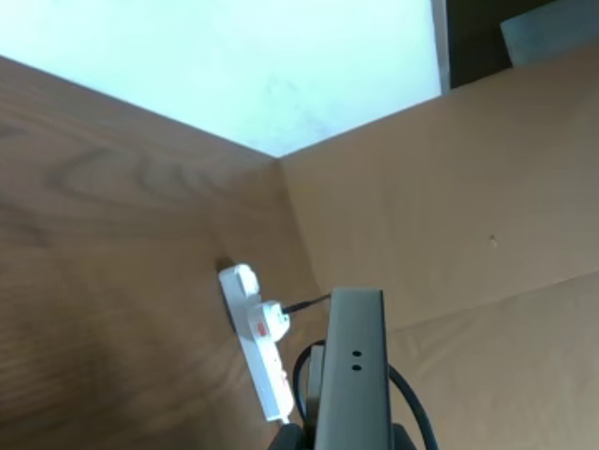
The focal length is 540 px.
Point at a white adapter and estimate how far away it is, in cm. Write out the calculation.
Location: (262, 322)
Edge pixels: (241, 265), (291, 409)
Size in pixels = sqrt((291 - 241)**2 + (409 - 265)**2) = 152 px
Real size ~ 20.6 cm
Distance = focal length * real size / size in pixels = 540 * 20.6 / 152 = 73.2 cm
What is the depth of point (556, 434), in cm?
102.7
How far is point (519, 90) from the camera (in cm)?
99.7
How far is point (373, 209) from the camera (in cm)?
108.2
